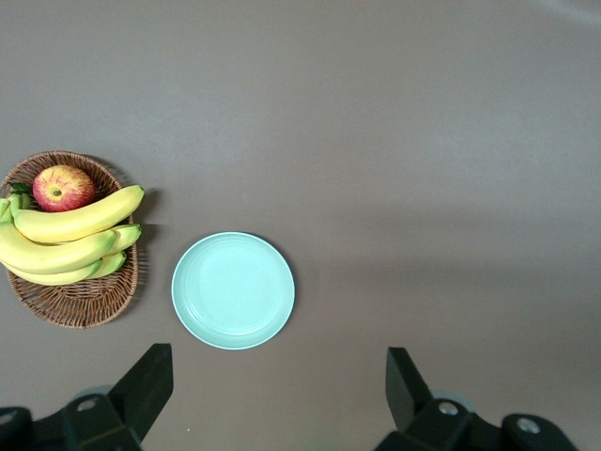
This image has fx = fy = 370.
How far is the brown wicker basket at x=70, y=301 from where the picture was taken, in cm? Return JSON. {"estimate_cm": 59.8}
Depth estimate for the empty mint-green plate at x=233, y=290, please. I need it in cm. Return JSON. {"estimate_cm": 60.9}
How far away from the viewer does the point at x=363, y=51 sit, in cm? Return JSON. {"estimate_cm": 56.1}
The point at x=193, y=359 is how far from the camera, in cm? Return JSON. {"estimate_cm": 63.3}
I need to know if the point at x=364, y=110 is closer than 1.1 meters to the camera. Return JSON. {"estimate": true}
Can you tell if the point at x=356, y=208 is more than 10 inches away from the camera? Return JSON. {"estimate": true}
